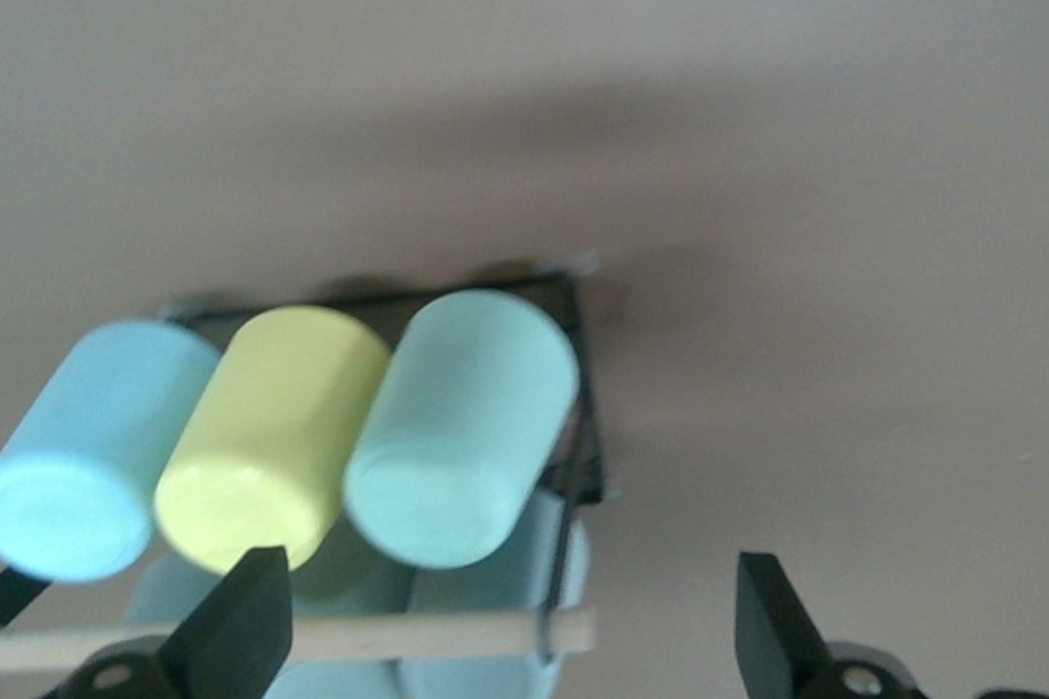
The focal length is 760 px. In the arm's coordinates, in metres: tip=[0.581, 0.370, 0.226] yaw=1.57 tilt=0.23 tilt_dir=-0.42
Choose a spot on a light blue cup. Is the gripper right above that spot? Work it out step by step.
Light blue cup: at (63, 500)
Where the gripper would land: (587, 266)
Error right in the picture: about -0.171 m
Error up in the picture: about -0.040 m
Picture right, in the arm's axes = (cos(yaw), sin(yaw)) = (cos(1.57), sin(1.57)) = (0.001, 1.000)
Picture up, in the arm's axes = (-sin(yaw), cos(yaw)) = (-1.000, 0.001)
Move = error right * picture right + error up * picture up = -0.171 * (0.001, 1.000) + (-0.040) * (-1.000, 0.001) = (0.040, -0.171) m
Goal = tip + move = (0.581, 0.370) + (0.040, -0.171) = (0.621, 0.199) m
Distance to move = sqrt(0.040^2 + (-0.171)^2) = 0.176 m
Lined up (within 0.02 m)? 0.176 >= 0.02, so no
